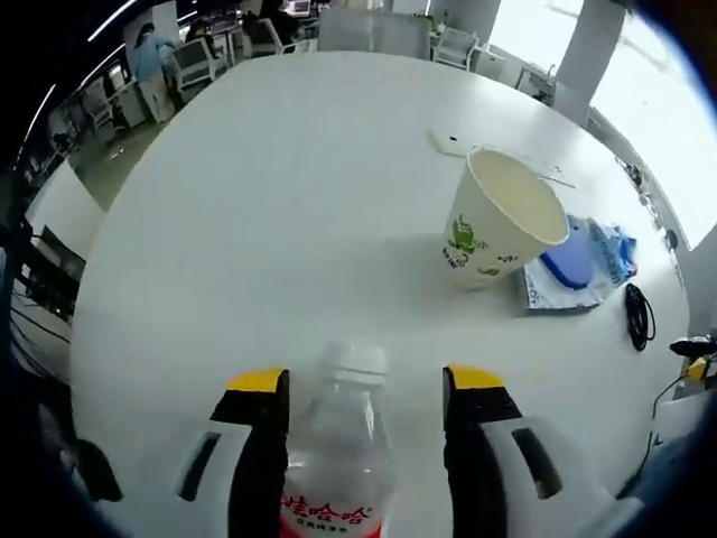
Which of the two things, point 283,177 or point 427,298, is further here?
point 283,177

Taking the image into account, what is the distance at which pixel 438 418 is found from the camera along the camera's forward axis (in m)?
0.12

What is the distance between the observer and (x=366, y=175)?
0.21 m

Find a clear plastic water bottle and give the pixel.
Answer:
[342, 448]

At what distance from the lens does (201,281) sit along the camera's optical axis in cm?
14.7

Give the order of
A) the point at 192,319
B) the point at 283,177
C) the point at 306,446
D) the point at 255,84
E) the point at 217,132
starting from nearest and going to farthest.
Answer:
1. the point at 306,446
2. the point at 192,319
3. the point at 283,177
4. the point at 217,132
5. the point at 255,84

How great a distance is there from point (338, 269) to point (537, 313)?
169 mm

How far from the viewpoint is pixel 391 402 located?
0.410 ft

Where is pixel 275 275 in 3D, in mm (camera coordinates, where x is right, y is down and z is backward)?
(-64, 6, -157)

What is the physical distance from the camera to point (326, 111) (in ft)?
0.89

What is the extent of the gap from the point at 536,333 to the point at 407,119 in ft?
0.98

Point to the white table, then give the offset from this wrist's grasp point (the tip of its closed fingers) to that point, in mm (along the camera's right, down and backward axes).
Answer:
(269, 191), offset (-85, -119, -68)

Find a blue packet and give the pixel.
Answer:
[577, 260]

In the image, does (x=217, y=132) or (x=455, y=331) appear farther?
(x=217, y=132)

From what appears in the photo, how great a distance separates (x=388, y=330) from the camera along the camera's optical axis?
0.15m

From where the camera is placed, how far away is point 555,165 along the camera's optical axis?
299mm

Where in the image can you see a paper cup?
[496, 221]

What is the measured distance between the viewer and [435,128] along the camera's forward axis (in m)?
0.28

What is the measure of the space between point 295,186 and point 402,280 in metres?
0.12

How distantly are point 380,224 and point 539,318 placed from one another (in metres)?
0.16

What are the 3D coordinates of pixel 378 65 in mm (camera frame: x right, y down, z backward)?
(28, -500, -429)
